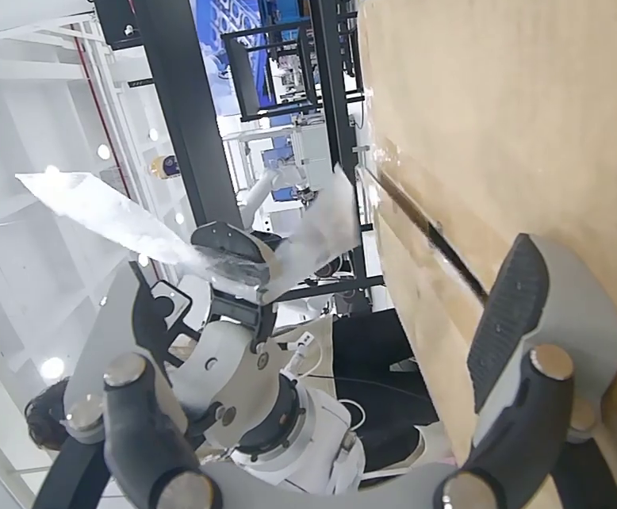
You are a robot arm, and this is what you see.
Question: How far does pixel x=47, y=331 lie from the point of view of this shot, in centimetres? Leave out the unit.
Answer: 466.0

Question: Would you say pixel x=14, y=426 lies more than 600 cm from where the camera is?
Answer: no

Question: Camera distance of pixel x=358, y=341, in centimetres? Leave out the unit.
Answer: 93.0

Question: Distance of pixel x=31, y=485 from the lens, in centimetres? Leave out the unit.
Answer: 420.3

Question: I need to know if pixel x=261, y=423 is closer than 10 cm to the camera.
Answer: no

